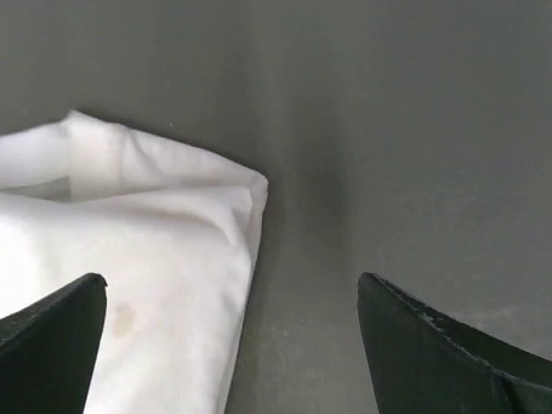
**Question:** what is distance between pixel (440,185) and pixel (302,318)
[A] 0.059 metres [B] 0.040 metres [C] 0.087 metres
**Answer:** [C] 0.087 metres

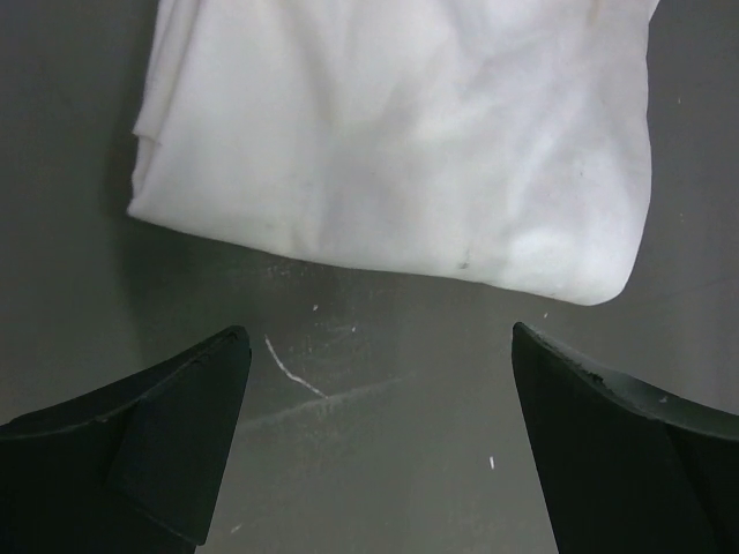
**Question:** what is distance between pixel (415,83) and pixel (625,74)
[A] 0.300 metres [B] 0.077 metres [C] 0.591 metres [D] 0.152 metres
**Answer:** [D] 0.152 metres

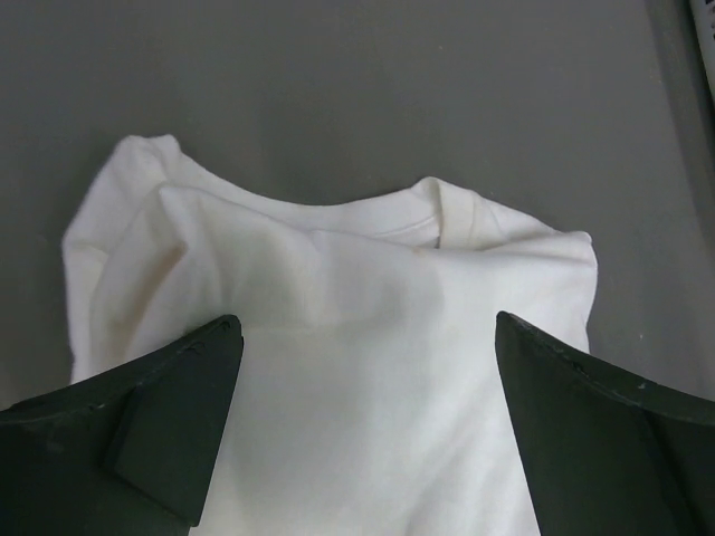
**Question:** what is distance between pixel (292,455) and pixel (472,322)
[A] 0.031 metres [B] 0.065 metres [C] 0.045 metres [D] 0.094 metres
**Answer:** [D] 0.094 metres

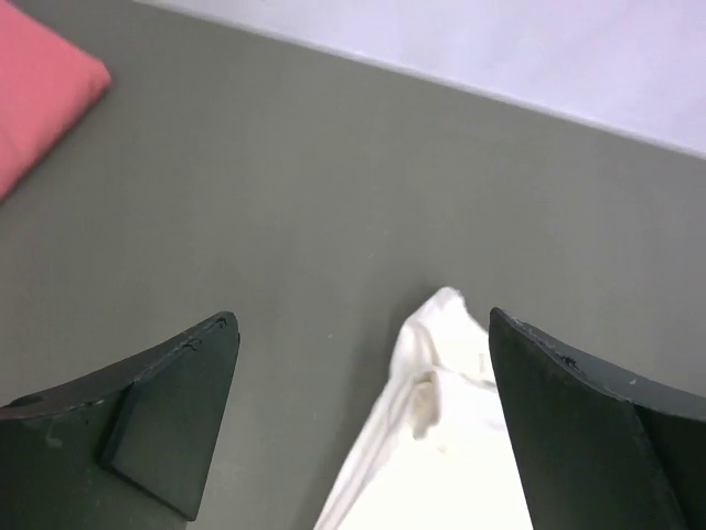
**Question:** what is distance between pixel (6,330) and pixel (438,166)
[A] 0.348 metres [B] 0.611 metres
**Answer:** [A] 0.348 metres

